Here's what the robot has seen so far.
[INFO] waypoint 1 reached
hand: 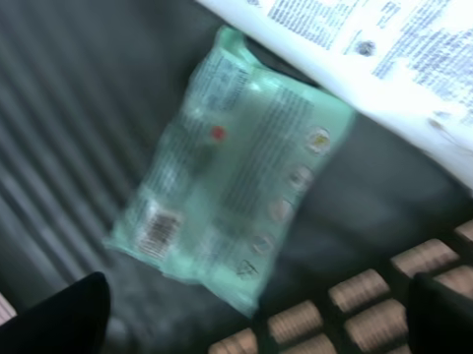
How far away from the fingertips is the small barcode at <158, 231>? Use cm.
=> Roughly 9.3 centimetres.
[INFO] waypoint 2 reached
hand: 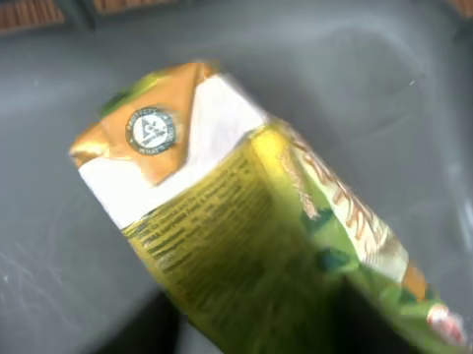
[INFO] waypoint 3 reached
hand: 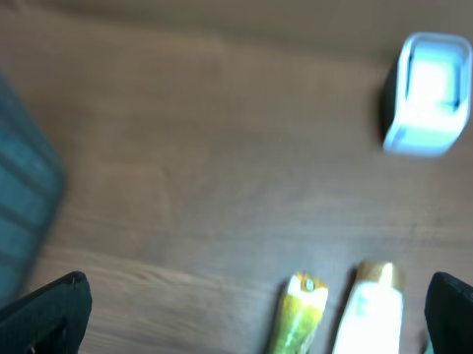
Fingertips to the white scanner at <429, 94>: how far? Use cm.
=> Roughly 40.9 centimetres.
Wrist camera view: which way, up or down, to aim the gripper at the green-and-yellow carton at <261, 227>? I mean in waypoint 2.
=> Up.
